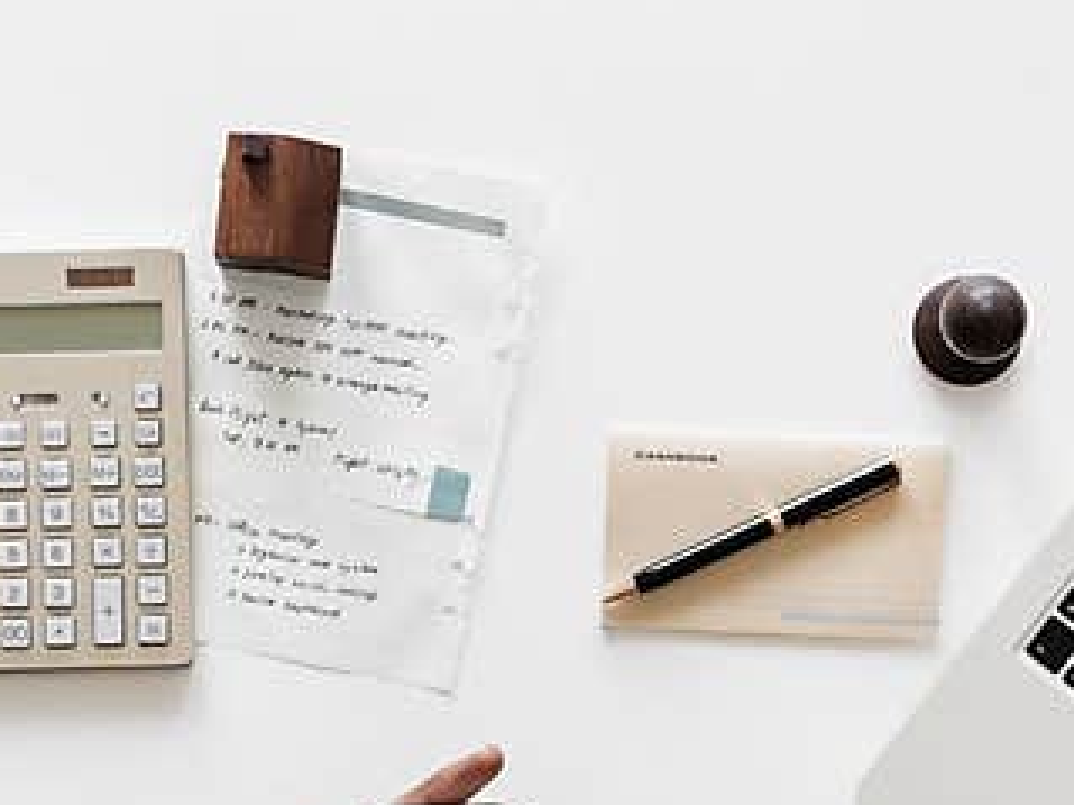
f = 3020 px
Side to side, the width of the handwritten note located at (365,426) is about 0.4 feet.
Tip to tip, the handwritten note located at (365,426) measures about 0.7 feet.
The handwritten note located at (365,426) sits 4.0 feet from the camera.
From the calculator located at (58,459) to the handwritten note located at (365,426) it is 0.4 feet.
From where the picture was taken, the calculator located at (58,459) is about 4.0 feet away.
